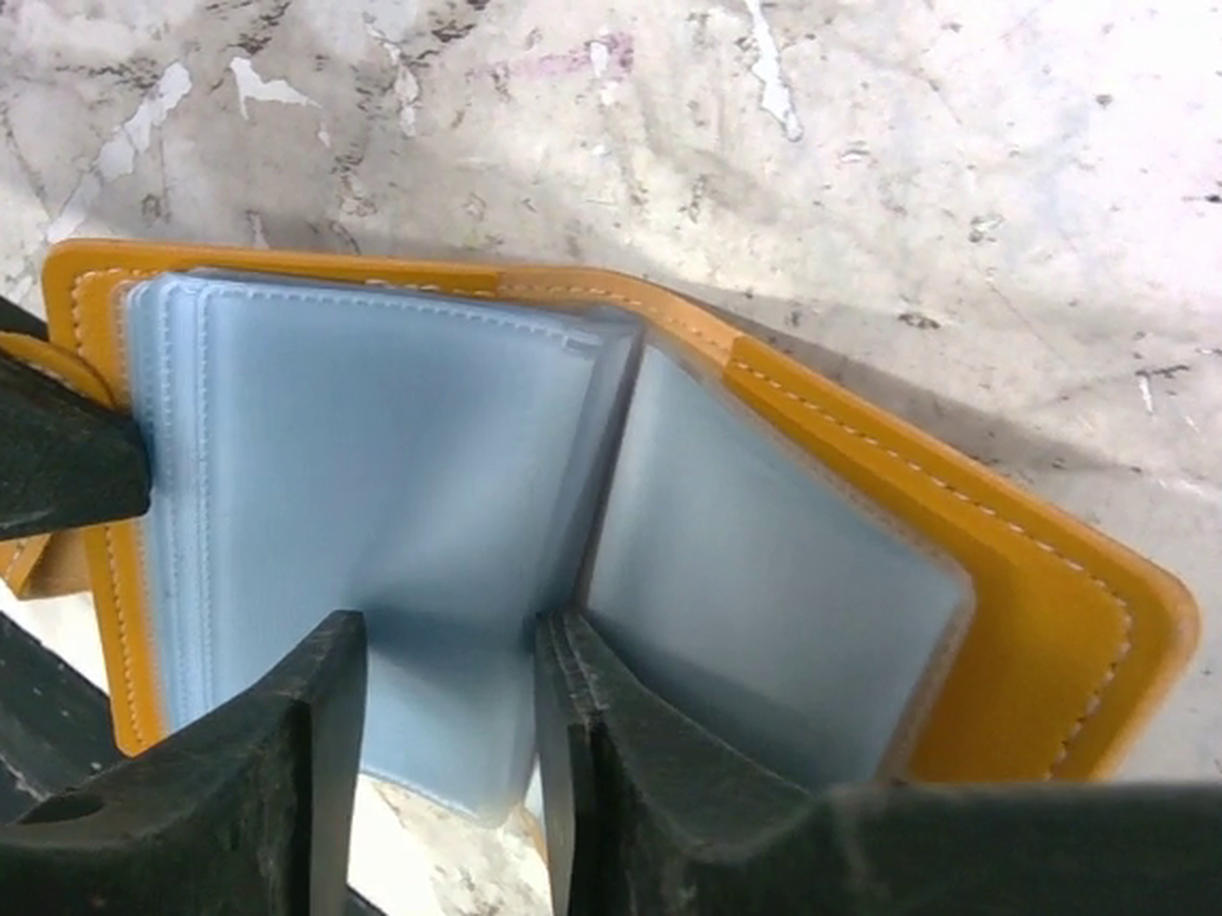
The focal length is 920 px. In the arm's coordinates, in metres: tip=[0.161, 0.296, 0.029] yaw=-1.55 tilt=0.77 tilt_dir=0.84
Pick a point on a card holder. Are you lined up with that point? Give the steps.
Card holder: at (1080, 636)
Spot straight below the gripper: (453, 629)
Error right in the picture ≈ 0.084 m
Error up in the picture ≈ 0.028 m
Picture right, in the arm's axes = (cos(yaw), sin(yaw)) = (cos(-1.55), sin(-1.55)) = (0.021, -1.000)
Picture up, in the arm's axes = (-sin(yaw), cos(yaw)) = (1.000, 0.021)
Move = error right * picture right + error up * picture up = 0.084 * (0.021, -1.000) + 0.028 * (1.000, 0.021) = (0.030, -0.083) m
New position = tip + move = (0.161, 0.296) + (0.030, -0.083) = (0.191, 0.213) m
Length of the move = sqrt(0.030^2 + (-0.083)^2) = 0.088 m
Lined up (within 0.02 m)? 0.088 >= 0.02, so no
